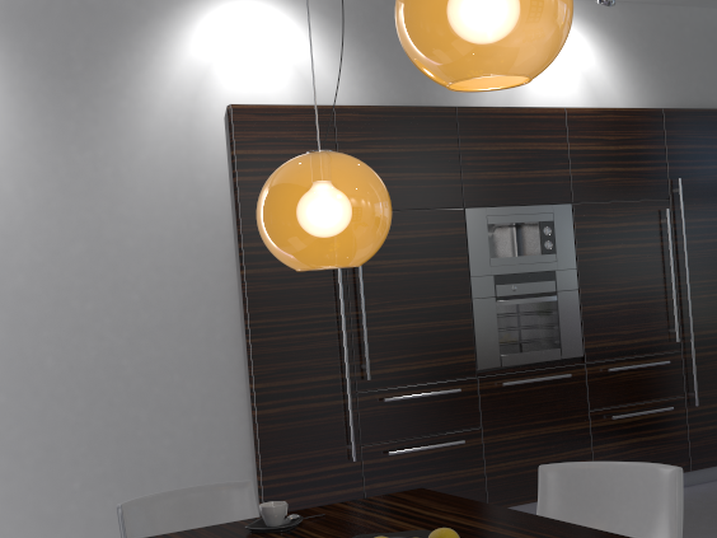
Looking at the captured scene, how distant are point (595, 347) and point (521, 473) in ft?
3.09

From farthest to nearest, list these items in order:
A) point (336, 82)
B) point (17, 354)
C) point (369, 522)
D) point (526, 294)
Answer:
point (526, 294)
point (336, 82)
point (17, 354)
point (369, 522)

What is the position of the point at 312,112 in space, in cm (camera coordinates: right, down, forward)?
(-25, -86, 623)

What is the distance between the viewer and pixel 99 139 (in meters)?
5.76

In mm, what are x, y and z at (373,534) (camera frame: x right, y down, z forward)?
(40, 721, 3044)

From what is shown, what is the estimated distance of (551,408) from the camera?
269 inches

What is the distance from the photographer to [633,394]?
713cm

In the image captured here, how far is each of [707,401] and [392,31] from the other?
3.22 metres

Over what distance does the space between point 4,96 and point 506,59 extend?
397 centimetres

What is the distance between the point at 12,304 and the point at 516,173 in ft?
9.94

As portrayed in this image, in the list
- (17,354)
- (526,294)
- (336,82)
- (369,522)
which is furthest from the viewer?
(526,294)

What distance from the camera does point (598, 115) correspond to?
7.12 metres

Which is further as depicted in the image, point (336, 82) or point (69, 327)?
point (336, 82)

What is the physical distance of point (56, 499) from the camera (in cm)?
556

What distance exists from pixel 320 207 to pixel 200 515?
1679 millimetres

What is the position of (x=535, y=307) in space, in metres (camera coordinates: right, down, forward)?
(1.08, 0.23, 6.83)

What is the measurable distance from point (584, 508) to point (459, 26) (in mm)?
2224

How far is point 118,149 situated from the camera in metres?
5.80

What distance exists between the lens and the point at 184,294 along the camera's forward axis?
19.4 ft

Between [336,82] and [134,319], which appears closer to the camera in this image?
[134,319]

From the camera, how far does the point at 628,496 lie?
148 inches

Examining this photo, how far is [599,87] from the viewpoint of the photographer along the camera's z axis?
7.21 m

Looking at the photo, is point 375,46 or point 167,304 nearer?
point 167,304
